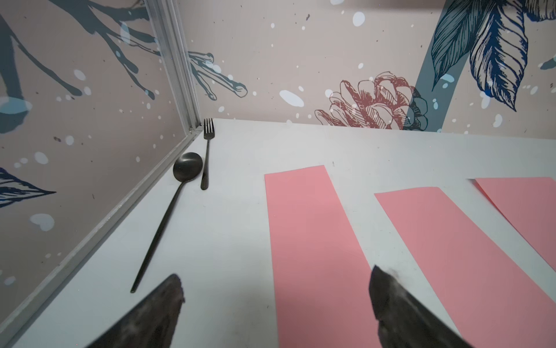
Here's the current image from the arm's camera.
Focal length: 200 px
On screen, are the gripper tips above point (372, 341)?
yes
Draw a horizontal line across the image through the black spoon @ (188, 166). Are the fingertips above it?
no
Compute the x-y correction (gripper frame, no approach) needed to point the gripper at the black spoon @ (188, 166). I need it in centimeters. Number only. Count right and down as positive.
[-15.0, 5.6]
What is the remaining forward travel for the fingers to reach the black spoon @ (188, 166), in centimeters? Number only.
23.8
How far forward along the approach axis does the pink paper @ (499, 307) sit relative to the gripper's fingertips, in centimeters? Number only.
4.8
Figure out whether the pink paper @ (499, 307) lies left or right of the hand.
right
